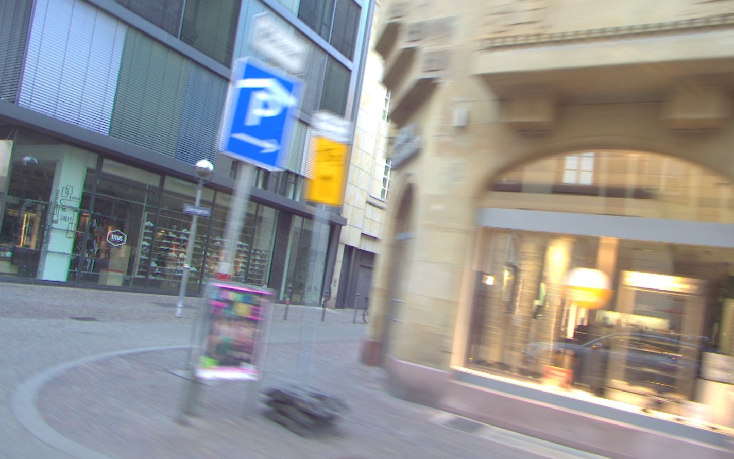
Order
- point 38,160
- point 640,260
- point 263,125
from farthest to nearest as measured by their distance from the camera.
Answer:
point 38,160
point 640,260
point 263,125

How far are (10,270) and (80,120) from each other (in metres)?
4.42

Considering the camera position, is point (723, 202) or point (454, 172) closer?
point (454, 172)

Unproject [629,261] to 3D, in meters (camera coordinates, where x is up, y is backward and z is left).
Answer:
(-0.82, -13.25, -7.11)

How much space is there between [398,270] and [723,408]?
5.15 m

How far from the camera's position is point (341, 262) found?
25.0 m

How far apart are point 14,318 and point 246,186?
32.8 ft

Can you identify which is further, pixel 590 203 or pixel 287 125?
pixel 590 203

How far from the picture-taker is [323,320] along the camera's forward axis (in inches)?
683

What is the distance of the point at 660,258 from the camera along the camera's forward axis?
1169 centimetres

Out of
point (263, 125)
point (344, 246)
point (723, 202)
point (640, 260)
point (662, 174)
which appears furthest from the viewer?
point (344, 246)

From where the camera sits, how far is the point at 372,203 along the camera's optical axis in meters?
27.0

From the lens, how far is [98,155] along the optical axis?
50.3 feet

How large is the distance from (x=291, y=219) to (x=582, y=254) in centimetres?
1241

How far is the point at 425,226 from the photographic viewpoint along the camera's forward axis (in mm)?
6872

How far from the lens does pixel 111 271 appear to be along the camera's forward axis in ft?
53.0

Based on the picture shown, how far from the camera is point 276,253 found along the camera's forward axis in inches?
841

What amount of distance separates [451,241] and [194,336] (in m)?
5.93

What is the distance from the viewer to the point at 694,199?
7519 millimetres

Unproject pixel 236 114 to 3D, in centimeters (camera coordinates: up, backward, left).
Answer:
(102, -493, 120)

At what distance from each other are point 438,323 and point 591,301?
74.5 inches

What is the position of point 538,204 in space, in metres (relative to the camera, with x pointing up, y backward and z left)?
(0.40, -8.19, -2.81)
